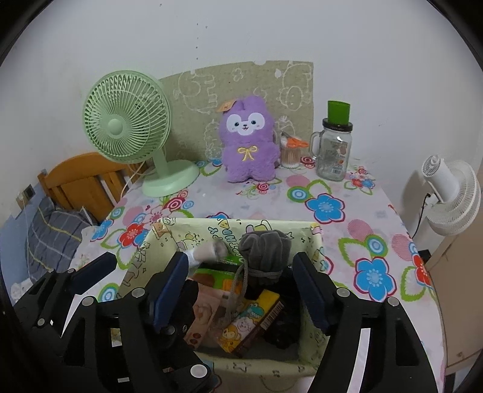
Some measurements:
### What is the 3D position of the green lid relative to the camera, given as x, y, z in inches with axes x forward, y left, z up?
[12.2, -8.0, 8.0]

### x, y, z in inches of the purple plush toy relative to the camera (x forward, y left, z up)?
[15.8, -0.9, 4.8]

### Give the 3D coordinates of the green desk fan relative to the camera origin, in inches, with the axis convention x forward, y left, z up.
[10.3, 8.3, 7.2]

